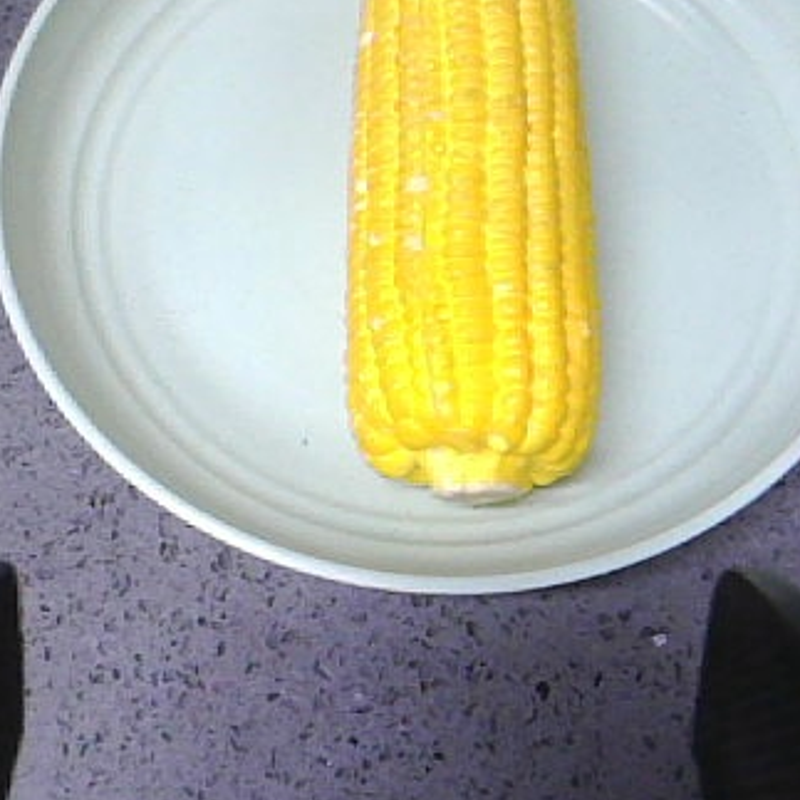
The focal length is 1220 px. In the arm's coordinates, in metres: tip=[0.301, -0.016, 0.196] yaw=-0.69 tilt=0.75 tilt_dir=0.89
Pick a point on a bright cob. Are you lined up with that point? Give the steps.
Bright cob: pixel (469, 258)
Going straight down, the gripper lands at: (368, 745)
Error right in the image ≈ 0.018 m
Error up in the image ≈ 0.084 m
Image right, in the arm's axes = (cos(yaw), sin(yaw)) = (cos(-0.69), sin(-0.69)) = (0.771, -0.637)
Image up, in the arm's axes = (-sin(yaw), cos(yaw)) = (0.637, 0.771)
Move = error right · image right + error up · image up = 0.018 · (0.771, -0.637) + 0.084 · (0.637, 0.771) = (0.067, 0.053) m
New position = tip + move = (0.301, -0.016) + (0.067, 0.053) = (0.368, 0.037) m
Distance to move = √(0.067² + 0.053²) = 0.085 m
Lined up (within 0.02 m)? 0.085 ≥ 0.02, so no
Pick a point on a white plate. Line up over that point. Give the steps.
White plate: pixel (167, 147)
Going straight down, the gripper lands at: (368, 745)
Error right in the image ≈ -0.048 m
Error up in the image ≈ 0.132 m
Image right, in the arm's axes = (cos(yaw), sin(yaw)) = (cos(-0.69), sin(-0.69)) = (0.771, -0.637)
Image up, in the arm's axes = (-sin(yaw), cos(yaw)) = (0.637, 0.771)
Move = error right · image right + error up · image up = -0.048 · (0.771, -0.637) + 0.132 · (0.637, 0.771) = (0.047, 0.132) m
New position = tip + move = (0.301, -0.016) + (0.047, 0.132) = (0.348, 0.116) m
Distance to move = √(0.047² + 0.132²) = 0.140 m
Already lined up (within 0.02 m)? 0.140 ≥ 0.02, so no
